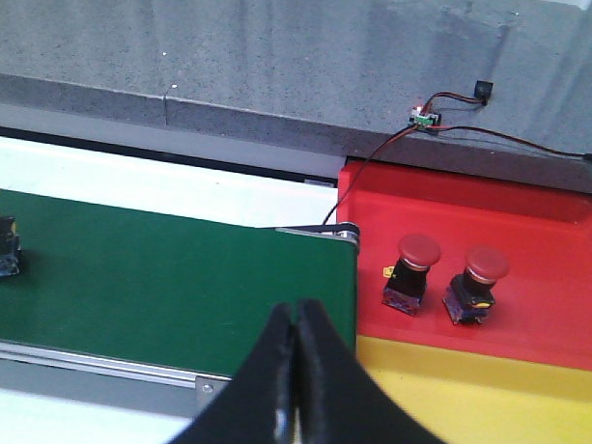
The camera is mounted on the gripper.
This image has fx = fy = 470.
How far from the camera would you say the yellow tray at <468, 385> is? 41.9 centimeters
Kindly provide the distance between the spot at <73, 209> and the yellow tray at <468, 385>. 38.1 centimeters
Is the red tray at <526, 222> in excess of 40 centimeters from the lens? Yep
